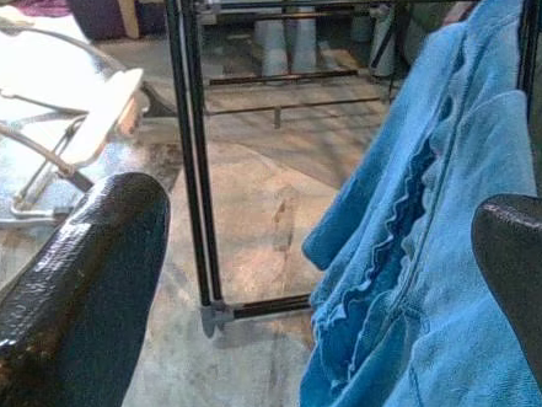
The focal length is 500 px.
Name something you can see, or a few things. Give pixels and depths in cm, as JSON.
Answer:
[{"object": "garment", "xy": [439, 295], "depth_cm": 17.6}]

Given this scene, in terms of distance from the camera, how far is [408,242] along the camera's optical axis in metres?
0.204

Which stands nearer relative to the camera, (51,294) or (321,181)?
(51,294)

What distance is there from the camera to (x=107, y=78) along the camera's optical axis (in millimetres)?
1281

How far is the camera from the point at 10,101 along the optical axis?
121.5 centimetres

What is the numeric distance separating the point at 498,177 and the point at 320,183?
93.1cm

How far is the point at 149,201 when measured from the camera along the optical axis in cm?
9.0

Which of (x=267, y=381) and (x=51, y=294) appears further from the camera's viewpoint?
(x=267, y=381)

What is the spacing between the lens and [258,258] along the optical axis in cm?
96.4

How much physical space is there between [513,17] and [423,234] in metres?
0.091

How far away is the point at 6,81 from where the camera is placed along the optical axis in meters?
1.249

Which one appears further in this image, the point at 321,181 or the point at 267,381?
the point at 321,181

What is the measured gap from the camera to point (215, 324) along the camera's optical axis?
2.723ft

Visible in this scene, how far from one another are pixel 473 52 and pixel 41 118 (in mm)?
1172

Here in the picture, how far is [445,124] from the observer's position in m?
0.195

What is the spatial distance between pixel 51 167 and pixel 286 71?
24.23 inches

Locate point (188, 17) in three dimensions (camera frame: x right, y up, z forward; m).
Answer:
(-0.108, 0.244, 0.646)

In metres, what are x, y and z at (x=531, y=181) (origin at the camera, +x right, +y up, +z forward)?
(0.090, 0.008, 0.166)
